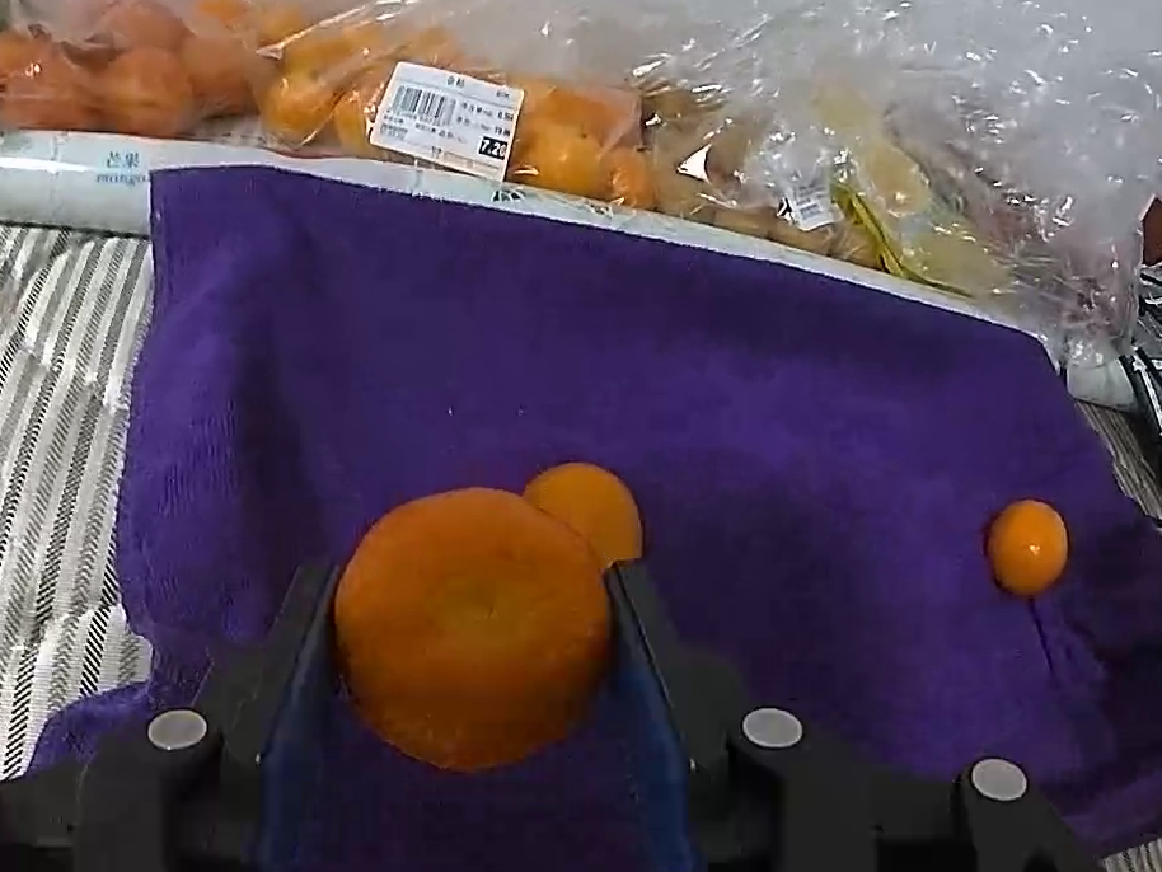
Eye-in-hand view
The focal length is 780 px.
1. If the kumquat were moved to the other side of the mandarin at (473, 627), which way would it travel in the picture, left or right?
left
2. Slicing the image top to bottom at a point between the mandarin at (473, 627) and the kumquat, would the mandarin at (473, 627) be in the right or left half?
left
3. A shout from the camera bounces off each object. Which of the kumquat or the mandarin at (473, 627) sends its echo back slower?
the kumquat
